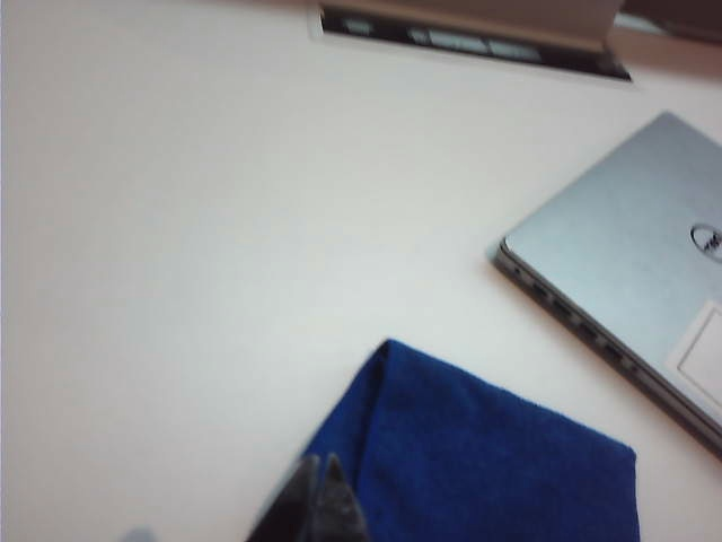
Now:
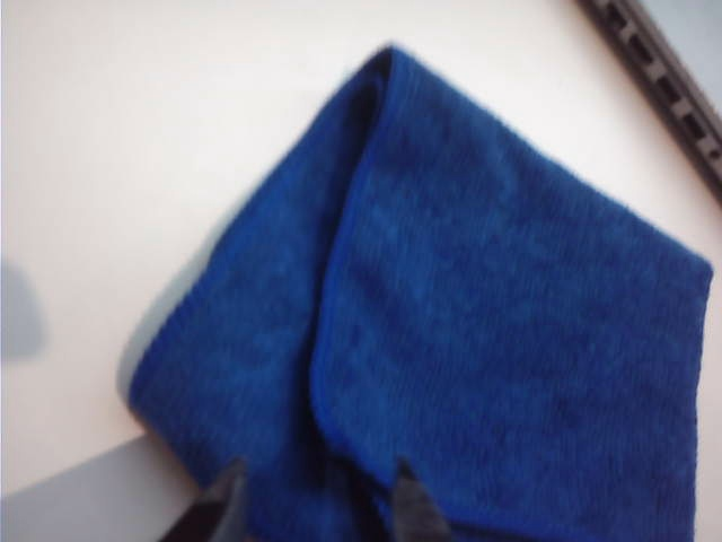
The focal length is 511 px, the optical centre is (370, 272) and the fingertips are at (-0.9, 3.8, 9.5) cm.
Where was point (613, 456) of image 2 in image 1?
out of view
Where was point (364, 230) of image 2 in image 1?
[380, 447]
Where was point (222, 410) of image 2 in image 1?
out of view
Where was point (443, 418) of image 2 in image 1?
out of view
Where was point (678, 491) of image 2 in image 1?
out of view
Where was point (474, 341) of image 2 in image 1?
[460, 516]
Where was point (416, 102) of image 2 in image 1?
[405, 368]
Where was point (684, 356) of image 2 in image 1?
[620, 519]
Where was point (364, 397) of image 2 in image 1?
out of view
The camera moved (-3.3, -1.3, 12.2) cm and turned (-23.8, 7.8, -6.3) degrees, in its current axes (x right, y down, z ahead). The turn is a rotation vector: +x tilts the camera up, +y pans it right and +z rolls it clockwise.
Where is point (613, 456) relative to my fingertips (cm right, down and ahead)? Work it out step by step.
Match in image 1: out of view, so can't triangulate
Depth ~ 16.9 cm
Right of the camera = (x - centre x) * depth / focal length = (613 - 370) * 16.9 / 511 = 8.0 cm
Down from the camera = (y - centre y) * depth / focal length = (456 - 272) * 16.9 / 511 = 6.1 cm
Offset = (right, down, depth) - fingertips = (8.0, 6.1, 16.9) - (-0.9, 3.8, 9.5) = (8.9, 2.3, 7.4) cm
Between the fingers? no
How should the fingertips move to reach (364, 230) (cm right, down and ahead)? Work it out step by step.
Match in image 1: (380, 447)
Lens distortion: small
Corrected for the turn = (380, 447) rotated by (23.8, -7.8, 6.3) degrees = (304, 225)
Disparity in x = 304 - 364 = -60 px
Pixels from centre = 304 - 370 = -66 px
Depth = (focal length * move right - pixels from centre * move ahead) / disparity = (511 * (-3.3) - (-66) * 12.2) / (-60) = (-1686.3 - (-805.2)) / (-60) = -881.1 / (-60) = 14.7 cm
Right of the camera = (x - centre x) * depth / focal length = (364 - 370) * 14.7 / 511 = -0.2 cm
Down from the camera = (y - centre y) * depth / focal length = (230 - 272) * 14.7 / 511 = -1.2 cm
Offset = (right, down, depth) - fingertips = (-0.2, -1.2, 14.7) - (-0.9, 3.8, 9.5) = (0.7, -5.0, 5.2) cm
Between the fingers? no
